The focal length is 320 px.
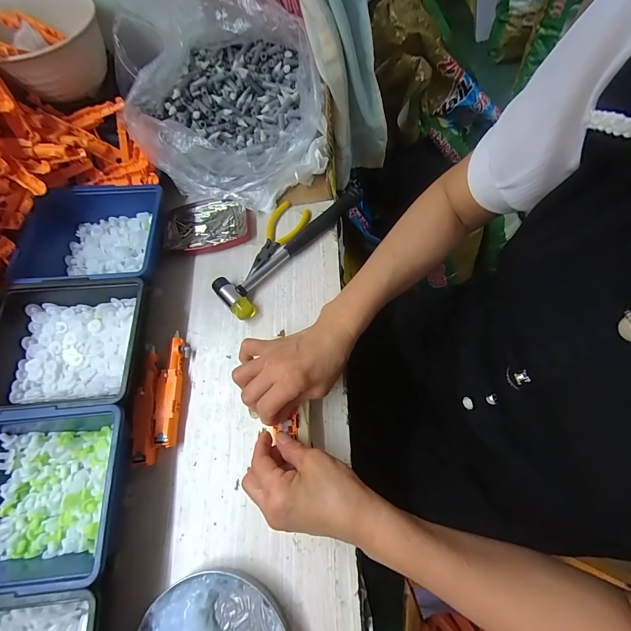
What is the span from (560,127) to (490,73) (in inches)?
65.61

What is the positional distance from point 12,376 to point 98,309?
4.30 inches

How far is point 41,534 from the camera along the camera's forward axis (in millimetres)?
314

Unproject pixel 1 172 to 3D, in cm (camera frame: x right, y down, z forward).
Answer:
(-37.0, -16.8, 37.3)

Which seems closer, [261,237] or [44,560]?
[44,560]

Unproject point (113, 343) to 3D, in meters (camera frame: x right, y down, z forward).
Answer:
(-0.241, 0.033, 0.378)

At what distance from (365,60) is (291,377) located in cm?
43.2

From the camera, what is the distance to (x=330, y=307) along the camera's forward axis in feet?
1.06

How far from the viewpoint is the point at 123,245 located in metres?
0.44

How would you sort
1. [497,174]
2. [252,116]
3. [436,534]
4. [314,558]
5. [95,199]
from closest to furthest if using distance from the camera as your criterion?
1. [436,534]
2. [497,174]
3. [314,558]
4. [95,199]
5. [252,116]

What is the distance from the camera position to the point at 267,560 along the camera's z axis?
0.30 meters

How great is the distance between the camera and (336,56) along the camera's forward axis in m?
0.40

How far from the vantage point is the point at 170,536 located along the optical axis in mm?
317

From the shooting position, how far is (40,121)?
41.7 centimetres

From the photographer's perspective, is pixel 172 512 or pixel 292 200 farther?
pixel 292 200

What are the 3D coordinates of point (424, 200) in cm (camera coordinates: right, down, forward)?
(11.8, -12.5, 34.3)

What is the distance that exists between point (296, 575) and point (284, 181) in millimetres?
456

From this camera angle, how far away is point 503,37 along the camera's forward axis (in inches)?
55.05

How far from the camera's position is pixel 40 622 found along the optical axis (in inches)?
10.80

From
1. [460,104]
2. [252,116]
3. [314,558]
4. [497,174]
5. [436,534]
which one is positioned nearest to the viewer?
[436,534]

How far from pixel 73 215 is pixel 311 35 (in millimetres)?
392

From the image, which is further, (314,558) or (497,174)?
(314,558)

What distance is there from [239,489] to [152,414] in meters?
0.12
